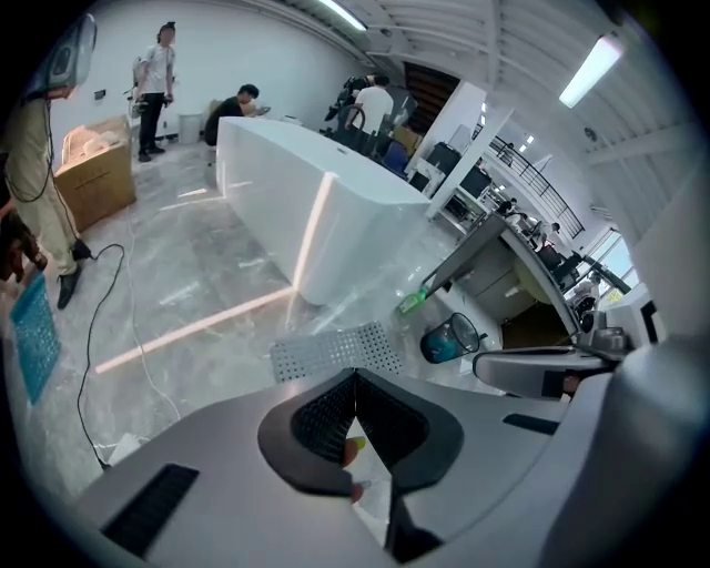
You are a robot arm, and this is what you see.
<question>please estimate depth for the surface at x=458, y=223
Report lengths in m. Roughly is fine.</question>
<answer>2.83m</answer>
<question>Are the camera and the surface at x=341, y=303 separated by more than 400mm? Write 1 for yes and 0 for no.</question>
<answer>1</answer>
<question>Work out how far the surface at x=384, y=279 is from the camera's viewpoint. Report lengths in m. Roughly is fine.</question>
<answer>1.20m</answer>
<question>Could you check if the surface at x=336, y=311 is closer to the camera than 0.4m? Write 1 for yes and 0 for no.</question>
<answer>0</answer>
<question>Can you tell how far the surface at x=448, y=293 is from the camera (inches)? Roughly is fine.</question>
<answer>41in</answer>
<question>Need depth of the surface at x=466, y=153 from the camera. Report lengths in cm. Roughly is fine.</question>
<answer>216cm</answer>
